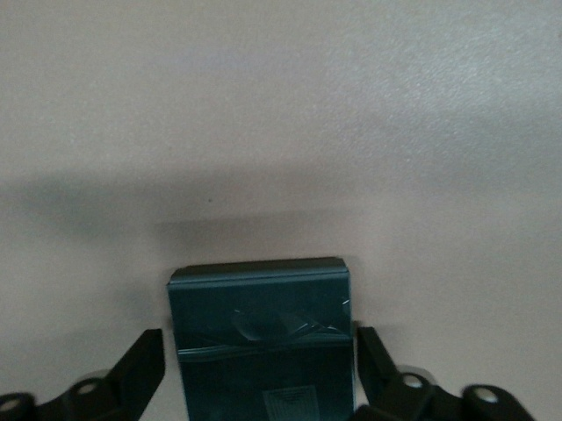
the surface at <349, 385> or the surface at <385, 381> in front	the surface at <385, 381>
the surface at <455, 202> z distance from camera	5.4in
depth reading for the surface at <334, 146>	5.3in
the surface at <335, 99> depth from viewpoint	5.2in
the surface at <0, 217> camera range	5.6in
3D distance between the surface at <334, 146> and the surface at <385, 381>	3.4in
